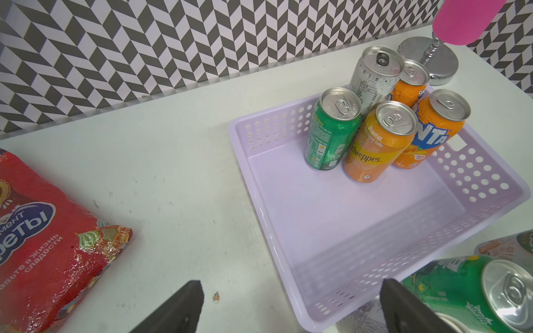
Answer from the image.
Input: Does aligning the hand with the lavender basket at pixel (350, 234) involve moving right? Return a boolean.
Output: true
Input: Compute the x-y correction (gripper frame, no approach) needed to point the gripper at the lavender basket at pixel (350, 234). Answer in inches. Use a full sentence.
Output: The alignment correction needed for the lavender basket at pixel (350, 234) in gripper coordinates is 4.1 in to the right and 4.5 in down.
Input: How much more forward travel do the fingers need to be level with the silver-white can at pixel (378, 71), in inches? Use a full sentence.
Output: The remaining forward travel before the fingers are even with the silver-white can at pixel (378, 71) is 7.9 in.
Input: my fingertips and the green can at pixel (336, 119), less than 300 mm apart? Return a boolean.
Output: true
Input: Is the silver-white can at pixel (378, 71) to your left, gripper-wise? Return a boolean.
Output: false
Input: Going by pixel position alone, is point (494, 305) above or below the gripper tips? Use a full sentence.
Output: In the frame, point (494, 305) is below the gripper tips.
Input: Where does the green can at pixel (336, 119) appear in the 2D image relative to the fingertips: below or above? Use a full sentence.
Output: The green can at pixel (336, 119) appears above the fingertips in the 2D image.
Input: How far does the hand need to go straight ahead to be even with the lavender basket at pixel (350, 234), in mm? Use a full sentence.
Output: The approach-axis offset between the TCP and the lavender basket at pixel (350, 234) is 161 mm.
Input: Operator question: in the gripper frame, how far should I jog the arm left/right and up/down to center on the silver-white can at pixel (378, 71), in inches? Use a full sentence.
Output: The alignment correction needed for the silver-white can at pixel (378, 71) in gripper coordinates is 4.6 in to the right and 3.8 in up.
